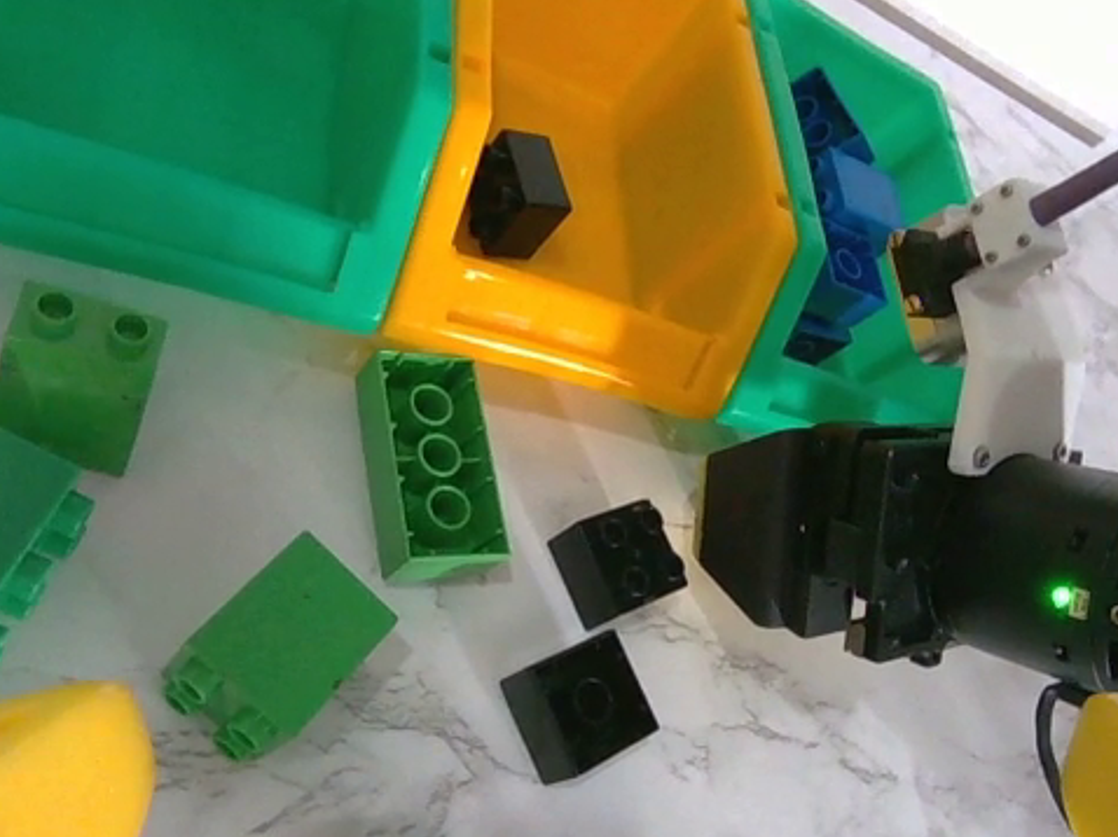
The green lego located at [302, 625] is the target; the vertical direction the orange-yellow bin located at [604, 33] needs to travel in the image is down.
The horizontal direction the orange-yellow bin located at [604, 33] must move in the image to reach the green lego located at [302, 625] is left.
the green lego located at [302, 625] is the destination; in depth from the camera, the orange-yellow bin located at [604, 33] goes closer
